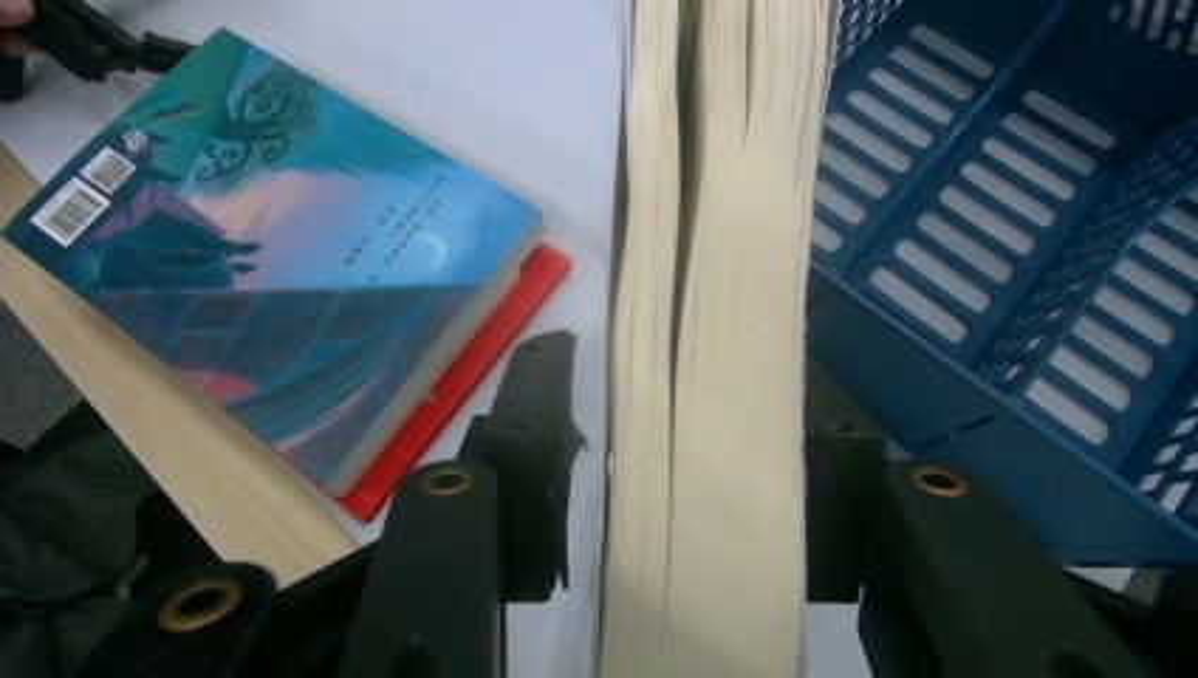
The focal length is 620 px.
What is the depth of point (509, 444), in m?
0.075
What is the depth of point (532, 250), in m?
0.327
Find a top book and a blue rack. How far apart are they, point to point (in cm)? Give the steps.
Top book: at (300, 252), depth ≈ 31.1 cm
Blue rack: at (1004, 303), depth ≈ 33.3 cm
Gap in the image plane ≈ 37.4 cm
Depth gap = 33.3 − 31.1 = 2.2 cm
Total distance = √(gap in the image plane² + depth gap²) = √(37.4² + 2.2²) = 37.5 cm
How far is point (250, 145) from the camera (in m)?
0.335
